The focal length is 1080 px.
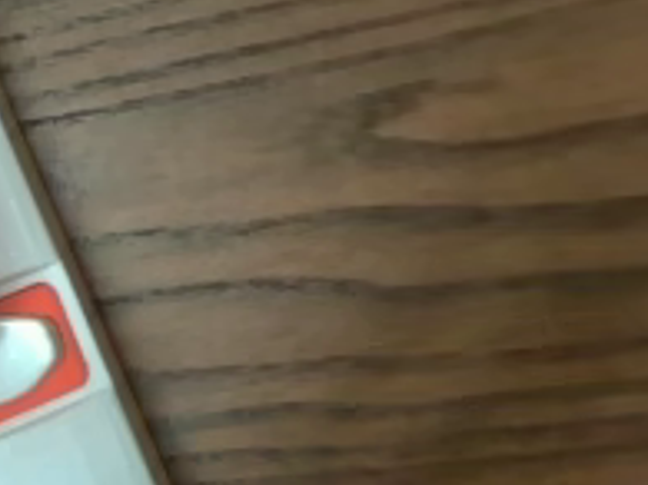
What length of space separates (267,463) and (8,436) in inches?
1.73

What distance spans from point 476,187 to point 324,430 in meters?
0.045

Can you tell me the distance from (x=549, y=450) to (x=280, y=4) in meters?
0.081

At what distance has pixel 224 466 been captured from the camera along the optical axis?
0.555 ft

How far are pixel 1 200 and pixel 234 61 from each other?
1.85 inches

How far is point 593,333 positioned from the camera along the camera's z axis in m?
0.176

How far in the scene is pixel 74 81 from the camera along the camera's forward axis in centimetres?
17.1

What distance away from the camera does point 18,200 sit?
0.149 metres

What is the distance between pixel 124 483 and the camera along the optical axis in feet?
0.479

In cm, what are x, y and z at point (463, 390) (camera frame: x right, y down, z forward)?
(2.0, 2.2, 17.4)

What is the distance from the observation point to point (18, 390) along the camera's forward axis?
143 mm

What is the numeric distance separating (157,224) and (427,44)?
52mm

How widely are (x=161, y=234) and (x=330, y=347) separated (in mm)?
32

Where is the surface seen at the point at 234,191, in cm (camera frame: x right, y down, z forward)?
(-1.5, -0.8, 17.3)

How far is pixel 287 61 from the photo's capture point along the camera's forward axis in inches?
6.89

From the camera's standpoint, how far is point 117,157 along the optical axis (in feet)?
0.561

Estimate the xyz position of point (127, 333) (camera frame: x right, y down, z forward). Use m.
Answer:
(-0.031, 0.014, 0.169)

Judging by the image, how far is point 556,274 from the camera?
177mm
